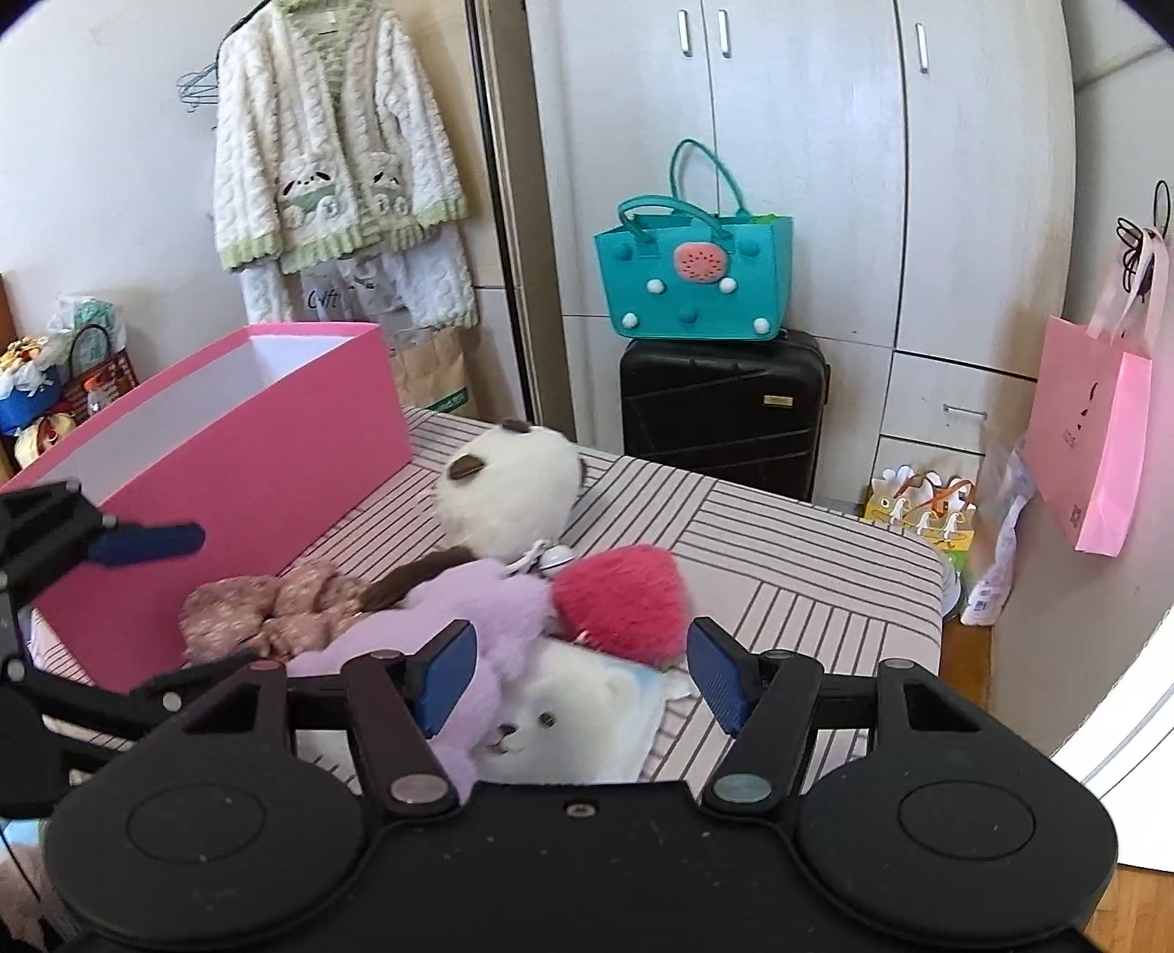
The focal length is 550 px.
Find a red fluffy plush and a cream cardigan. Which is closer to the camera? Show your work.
Red fluffy plush: at (617, 600), depth ≈ 22.1 cm
Cream cardigan: at (336, 160), depth ≈ 82.2 cm
Comparison: 22.1 < 82.2
Closer: red fluffy plush
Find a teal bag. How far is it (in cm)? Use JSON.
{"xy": [687, 273], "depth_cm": 75.7}
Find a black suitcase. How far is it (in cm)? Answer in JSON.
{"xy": [735, 411], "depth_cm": 83.5}
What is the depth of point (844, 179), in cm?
71.6
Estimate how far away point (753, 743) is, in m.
0.07
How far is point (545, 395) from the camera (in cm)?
136.6
